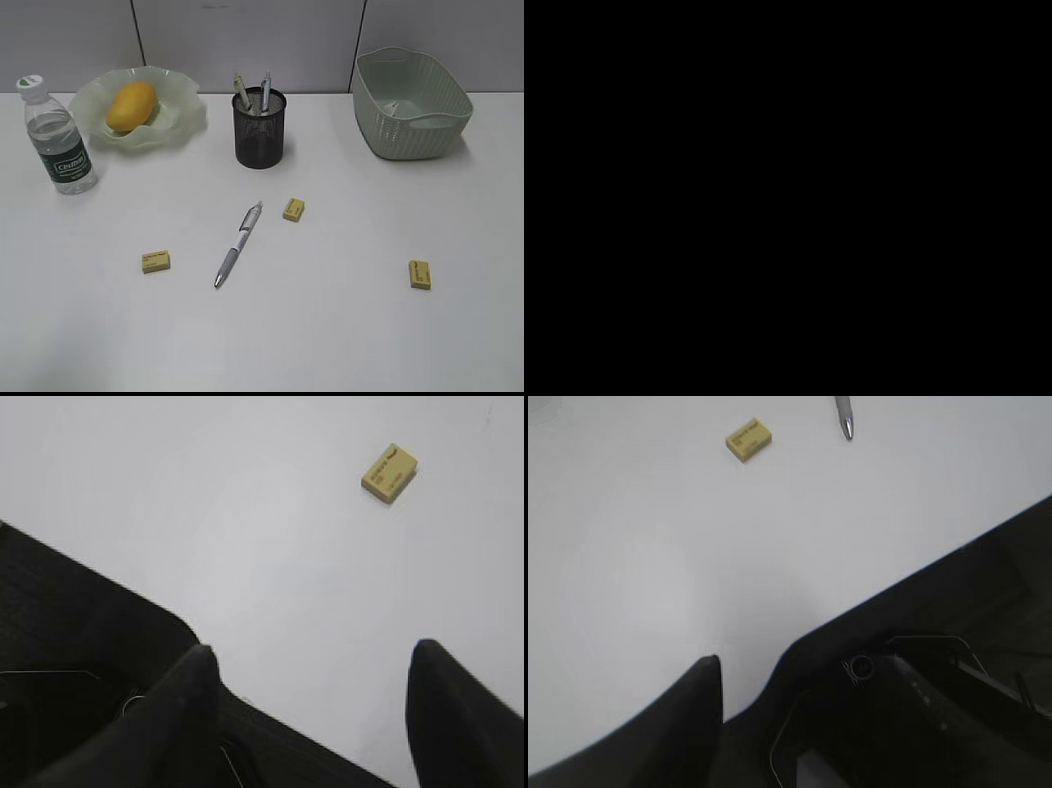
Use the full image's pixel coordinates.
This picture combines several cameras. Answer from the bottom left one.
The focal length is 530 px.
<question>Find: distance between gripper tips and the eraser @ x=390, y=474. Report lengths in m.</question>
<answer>0.230 meters</answer>
